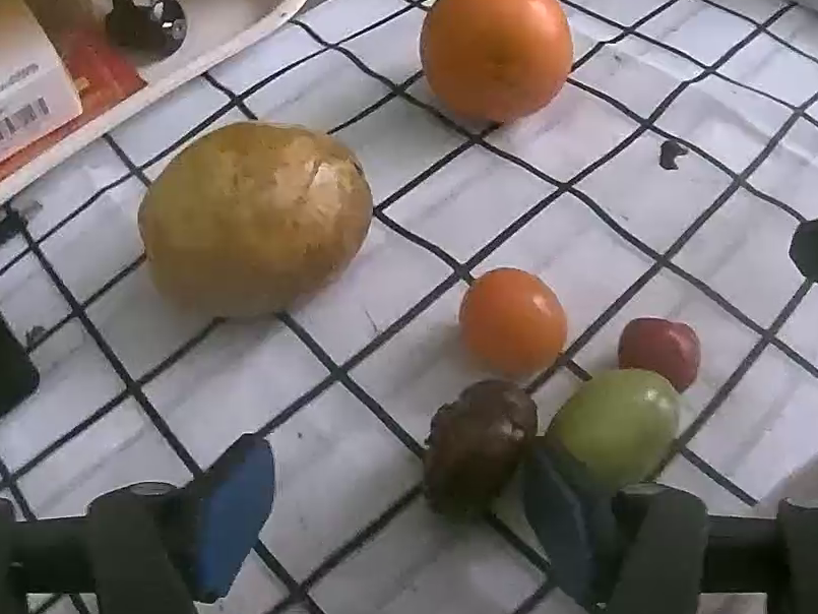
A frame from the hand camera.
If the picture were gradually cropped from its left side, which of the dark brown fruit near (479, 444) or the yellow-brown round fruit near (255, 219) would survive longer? the dark brown fruit
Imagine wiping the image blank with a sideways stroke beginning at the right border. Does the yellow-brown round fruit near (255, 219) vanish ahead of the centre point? no
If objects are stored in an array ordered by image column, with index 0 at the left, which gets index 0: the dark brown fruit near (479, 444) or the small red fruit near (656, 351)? the dark brown fruit
